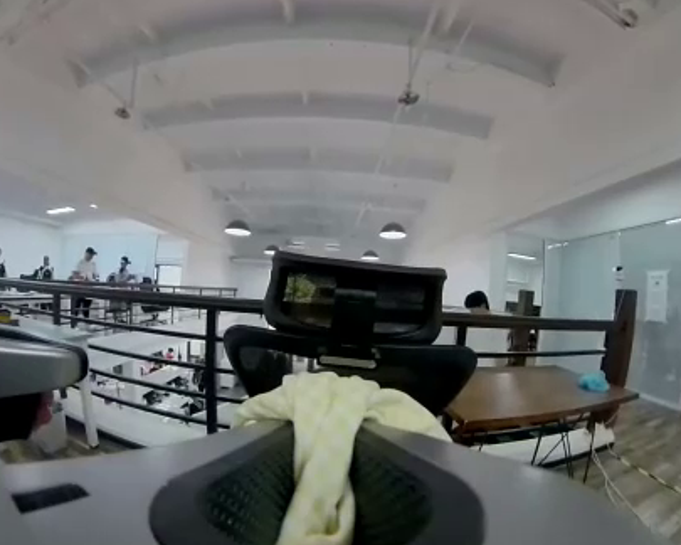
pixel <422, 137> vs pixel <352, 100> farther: pixel <422, 137>
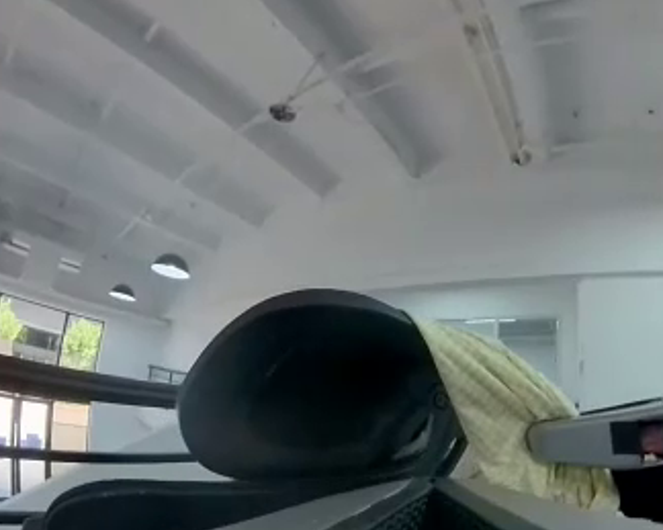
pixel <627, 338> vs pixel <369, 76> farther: pixel <369, 76>
